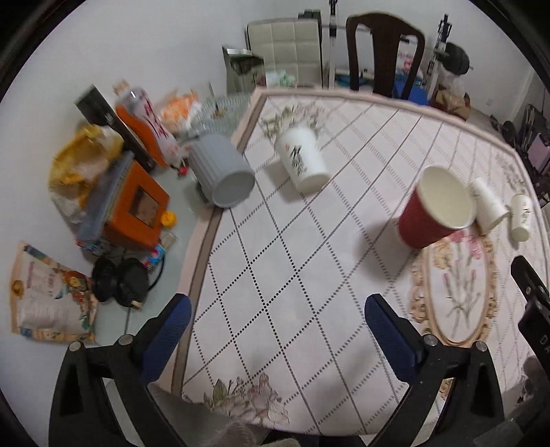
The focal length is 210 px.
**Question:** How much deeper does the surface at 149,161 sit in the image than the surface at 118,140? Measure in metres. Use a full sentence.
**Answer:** Behind the surface at 118,140, at a greater camera distance, sits the surface at 149,161, by 0.114 metres.

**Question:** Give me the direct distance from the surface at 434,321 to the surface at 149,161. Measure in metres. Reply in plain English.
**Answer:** Straight-line distance, the surface at 434,321 to the surface at 149,161: 0.602 metres.

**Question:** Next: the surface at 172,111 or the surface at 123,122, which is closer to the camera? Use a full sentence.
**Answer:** Comparing the surface at 172,111 with the surface at 123,122, the nearer to the camera is the surface at 123,122.

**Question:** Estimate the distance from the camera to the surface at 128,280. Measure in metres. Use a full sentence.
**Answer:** The picture puts the surface at 128,280 at a depth of 0.301 metres.

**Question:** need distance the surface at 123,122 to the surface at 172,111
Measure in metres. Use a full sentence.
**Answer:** distance from the surface at 123,122 to the surface at 172,111 is roughly 0.171 metres

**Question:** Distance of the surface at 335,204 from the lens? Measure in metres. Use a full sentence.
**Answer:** The z-distance from the camera to the surface at 335,204 is 0.310 metres.

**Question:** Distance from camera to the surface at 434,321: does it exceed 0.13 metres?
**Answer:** Yes.

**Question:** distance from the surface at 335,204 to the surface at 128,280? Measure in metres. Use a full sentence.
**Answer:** As the crow flies, the surface at 335,204 to the surface at 128,280 is 0.375 metres.

